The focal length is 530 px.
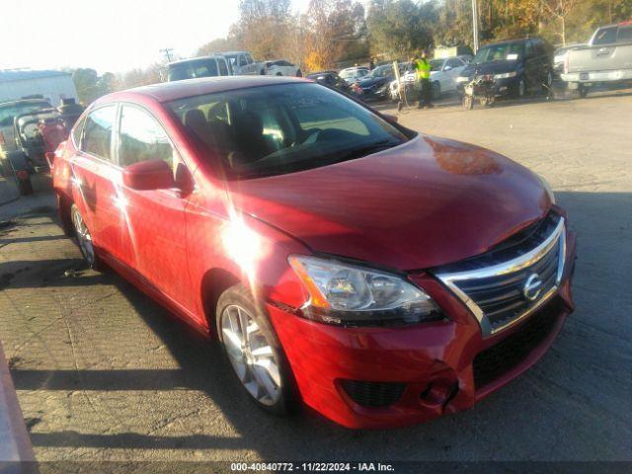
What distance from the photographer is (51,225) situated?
7.59 meters

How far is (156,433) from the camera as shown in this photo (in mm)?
2818

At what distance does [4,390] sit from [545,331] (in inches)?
98.7

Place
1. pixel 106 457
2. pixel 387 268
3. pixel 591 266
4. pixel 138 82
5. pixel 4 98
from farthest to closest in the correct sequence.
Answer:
1. pixel 138 82
2. pixel 4 98
3. pixel 591 266
4. pixel 106 457
5. pixel 387 268

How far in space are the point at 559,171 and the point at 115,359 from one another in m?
5.93

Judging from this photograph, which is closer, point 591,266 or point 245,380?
point 245,380

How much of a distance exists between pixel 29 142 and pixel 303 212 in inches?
447

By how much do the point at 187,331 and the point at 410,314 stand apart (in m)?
2.20

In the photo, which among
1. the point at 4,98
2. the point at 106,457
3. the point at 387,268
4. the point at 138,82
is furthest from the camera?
the point at 138,82

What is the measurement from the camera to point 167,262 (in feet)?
10.8

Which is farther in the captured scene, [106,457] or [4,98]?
[4,98]

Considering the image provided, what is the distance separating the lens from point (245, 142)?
333 cm

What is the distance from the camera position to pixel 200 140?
3154 mm

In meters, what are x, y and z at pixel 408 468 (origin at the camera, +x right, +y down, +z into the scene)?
(0.41, 1.04, 2.38)

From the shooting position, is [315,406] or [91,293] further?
[91,293]

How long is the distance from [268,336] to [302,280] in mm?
391

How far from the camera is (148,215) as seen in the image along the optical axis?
3389mm

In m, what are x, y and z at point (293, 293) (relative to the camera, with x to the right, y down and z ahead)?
(-0.10, 0.24, 2.29)

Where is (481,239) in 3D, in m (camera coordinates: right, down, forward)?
(0.72, 0.01, 2.31)

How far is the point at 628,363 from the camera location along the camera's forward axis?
2.89 m

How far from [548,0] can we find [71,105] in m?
23.1

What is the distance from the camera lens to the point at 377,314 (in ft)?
7.17

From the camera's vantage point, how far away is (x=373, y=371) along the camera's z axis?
7.08ft
